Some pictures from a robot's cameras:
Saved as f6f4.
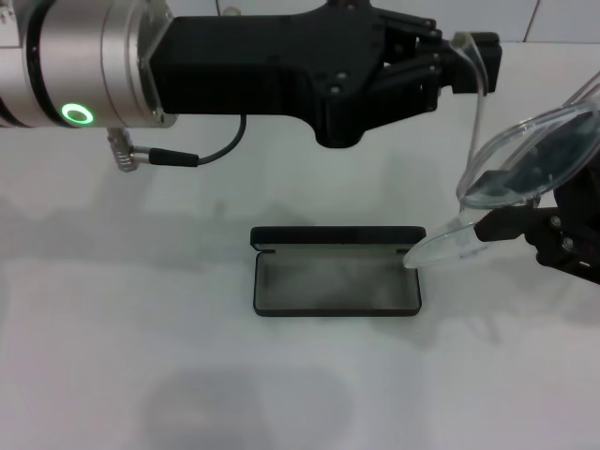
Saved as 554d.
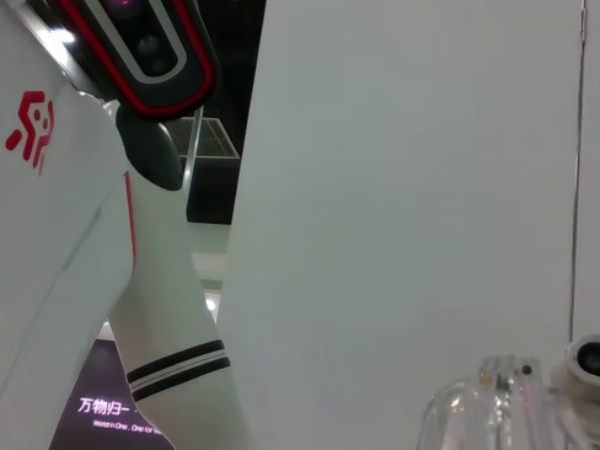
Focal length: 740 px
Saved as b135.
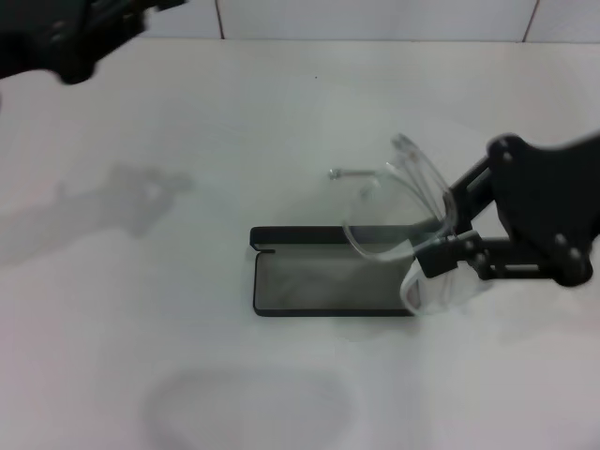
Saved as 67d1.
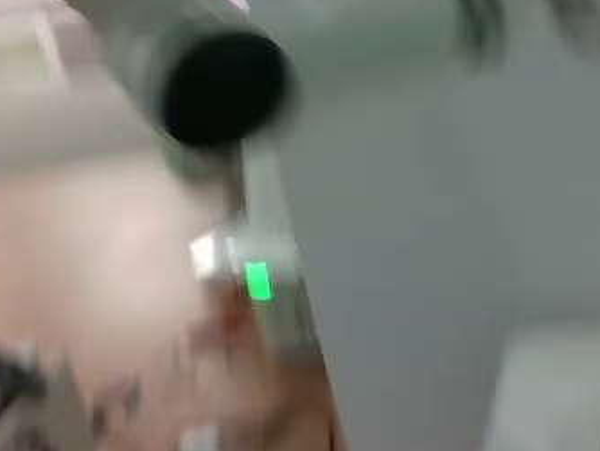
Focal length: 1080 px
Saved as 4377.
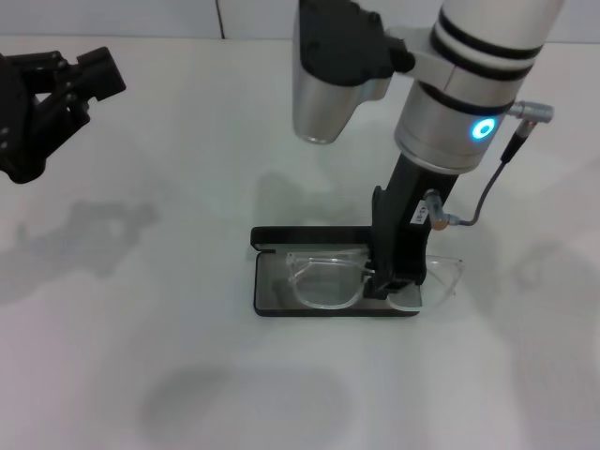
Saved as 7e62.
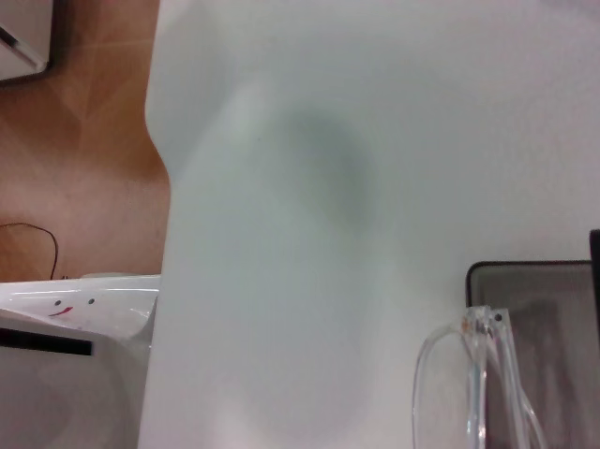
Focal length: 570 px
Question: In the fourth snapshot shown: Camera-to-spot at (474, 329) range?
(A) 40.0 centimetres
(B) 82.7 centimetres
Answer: B

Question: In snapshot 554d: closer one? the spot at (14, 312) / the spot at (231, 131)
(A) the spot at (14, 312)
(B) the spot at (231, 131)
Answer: A

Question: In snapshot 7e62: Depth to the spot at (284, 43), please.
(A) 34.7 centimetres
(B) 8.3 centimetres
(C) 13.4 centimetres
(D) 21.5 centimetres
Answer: A

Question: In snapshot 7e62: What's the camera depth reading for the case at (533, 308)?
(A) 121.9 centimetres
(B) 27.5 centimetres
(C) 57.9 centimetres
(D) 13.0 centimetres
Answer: B

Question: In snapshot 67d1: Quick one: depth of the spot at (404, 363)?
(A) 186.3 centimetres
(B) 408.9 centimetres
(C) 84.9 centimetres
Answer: C

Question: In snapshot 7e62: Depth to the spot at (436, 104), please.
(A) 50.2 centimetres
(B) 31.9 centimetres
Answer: B

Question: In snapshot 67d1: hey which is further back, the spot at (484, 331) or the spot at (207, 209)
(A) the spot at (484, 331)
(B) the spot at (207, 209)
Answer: B

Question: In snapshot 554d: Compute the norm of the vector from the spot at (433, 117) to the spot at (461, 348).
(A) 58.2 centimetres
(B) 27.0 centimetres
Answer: B

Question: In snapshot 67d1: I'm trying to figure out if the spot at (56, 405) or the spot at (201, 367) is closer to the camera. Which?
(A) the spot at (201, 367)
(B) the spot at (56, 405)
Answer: B

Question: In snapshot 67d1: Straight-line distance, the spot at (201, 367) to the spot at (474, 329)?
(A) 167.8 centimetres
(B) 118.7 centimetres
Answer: A

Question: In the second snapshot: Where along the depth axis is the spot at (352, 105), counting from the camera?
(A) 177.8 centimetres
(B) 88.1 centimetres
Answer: B

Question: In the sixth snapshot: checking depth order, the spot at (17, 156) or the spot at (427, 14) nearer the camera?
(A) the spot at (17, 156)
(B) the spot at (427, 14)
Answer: B

